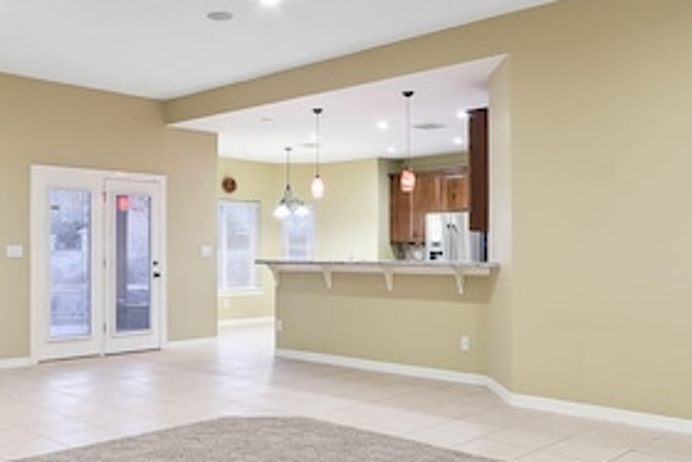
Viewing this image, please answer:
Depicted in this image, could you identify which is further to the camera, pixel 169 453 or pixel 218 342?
pixel 218 342

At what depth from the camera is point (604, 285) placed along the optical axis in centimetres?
529

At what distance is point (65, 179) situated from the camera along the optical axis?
788 cm

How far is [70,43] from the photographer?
251 inches

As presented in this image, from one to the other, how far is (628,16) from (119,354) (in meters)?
6.39

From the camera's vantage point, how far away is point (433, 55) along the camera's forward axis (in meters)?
6.31

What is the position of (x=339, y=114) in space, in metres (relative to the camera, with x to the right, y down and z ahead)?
(-0.10, -1.38, 8.49)

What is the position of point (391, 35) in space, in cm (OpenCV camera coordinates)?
(39, -174, 640)

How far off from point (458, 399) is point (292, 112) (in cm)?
392

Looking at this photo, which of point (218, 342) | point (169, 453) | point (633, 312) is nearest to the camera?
point (169, 453)

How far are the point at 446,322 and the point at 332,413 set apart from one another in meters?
1.89

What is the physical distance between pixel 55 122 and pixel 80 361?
2.72 m

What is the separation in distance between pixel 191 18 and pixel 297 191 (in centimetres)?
734

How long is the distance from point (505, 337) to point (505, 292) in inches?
14.3

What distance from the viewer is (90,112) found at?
8158 millimetres

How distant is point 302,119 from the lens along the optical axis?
8.75m

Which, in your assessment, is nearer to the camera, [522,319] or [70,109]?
[522,319]

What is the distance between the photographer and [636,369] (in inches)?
202

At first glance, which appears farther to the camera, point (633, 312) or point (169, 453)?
point (633, 312)

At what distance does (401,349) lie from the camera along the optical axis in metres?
7.28

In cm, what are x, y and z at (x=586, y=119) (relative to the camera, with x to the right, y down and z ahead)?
(175, -82, 539)

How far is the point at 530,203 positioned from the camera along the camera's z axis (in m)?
5.70

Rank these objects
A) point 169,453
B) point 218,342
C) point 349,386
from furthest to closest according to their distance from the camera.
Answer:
point 218,342, point 349,386, point 169,453
